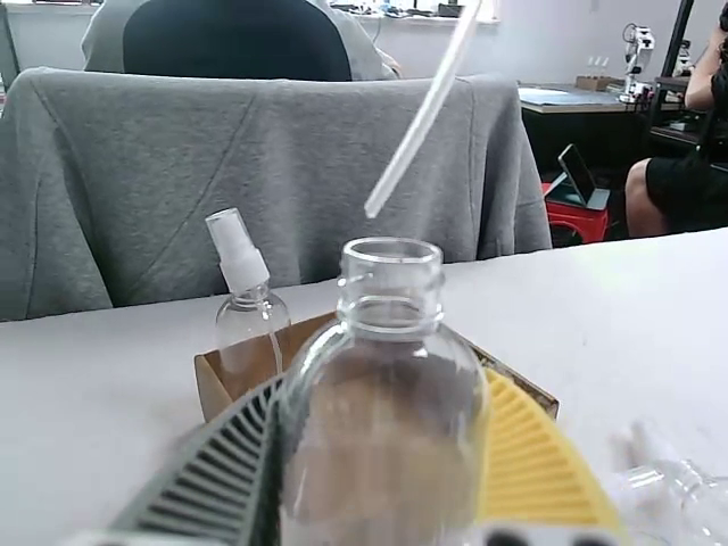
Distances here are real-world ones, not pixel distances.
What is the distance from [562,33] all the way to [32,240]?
2.597 meters

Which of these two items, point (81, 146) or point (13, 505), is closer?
point (13, 505)

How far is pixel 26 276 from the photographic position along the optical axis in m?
0.470

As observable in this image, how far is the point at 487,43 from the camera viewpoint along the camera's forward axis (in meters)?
2.397

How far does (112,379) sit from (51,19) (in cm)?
213.4

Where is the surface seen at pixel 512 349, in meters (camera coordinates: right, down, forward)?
(0.133, 0.068, 0.468)

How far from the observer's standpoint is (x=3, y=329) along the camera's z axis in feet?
1.568

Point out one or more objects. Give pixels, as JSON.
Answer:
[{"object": "bottle", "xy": [381, 432]}]

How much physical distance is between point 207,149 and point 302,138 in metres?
0.087

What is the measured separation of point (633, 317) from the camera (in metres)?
0.505

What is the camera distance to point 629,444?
36.4 centimetres

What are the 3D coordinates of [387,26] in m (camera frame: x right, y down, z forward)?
(0.094, -1.099, 2.285)

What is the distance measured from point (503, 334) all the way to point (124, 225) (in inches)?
14.61

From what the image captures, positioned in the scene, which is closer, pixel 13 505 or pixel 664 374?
pixel 13 505

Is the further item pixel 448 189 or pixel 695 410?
pixel 448 189

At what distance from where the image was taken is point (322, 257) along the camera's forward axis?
555 millimetres

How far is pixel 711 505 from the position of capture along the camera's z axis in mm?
303

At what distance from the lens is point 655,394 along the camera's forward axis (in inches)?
16.10
